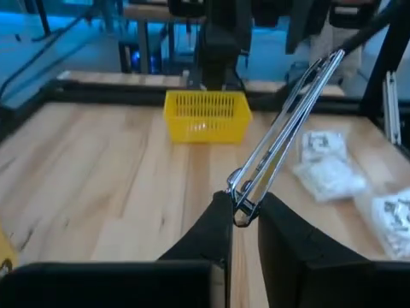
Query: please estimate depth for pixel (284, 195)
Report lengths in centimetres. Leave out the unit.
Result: 40.1
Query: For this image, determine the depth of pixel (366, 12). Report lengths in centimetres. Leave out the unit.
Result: 23.6
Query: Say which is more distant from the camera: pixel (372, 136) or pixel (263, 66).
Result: pixel (263, 66)
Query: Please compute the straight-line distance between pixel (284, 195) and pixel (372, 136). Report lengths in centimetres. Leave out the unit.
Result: 29.1
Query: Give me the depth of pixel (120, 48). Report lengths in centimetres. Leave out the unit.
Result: 239.8
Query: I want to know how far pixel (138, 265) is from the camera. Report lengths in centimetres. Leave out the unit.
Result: 3.5
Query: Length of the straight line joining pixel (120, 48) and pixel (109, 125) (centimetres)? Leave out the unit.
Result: 209.3
